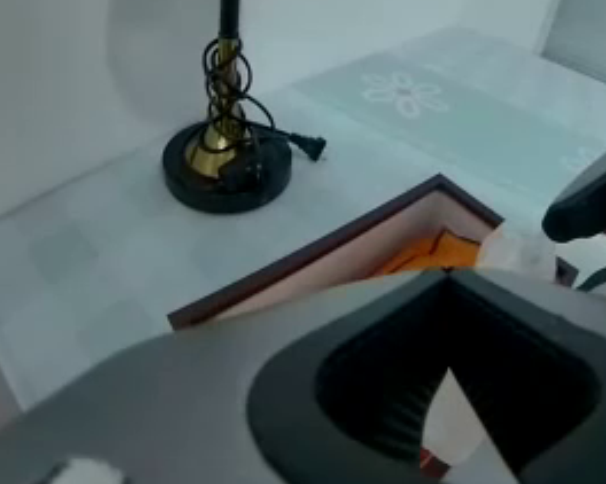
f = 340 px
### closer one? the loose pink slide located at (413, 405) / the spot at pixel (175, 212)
not found

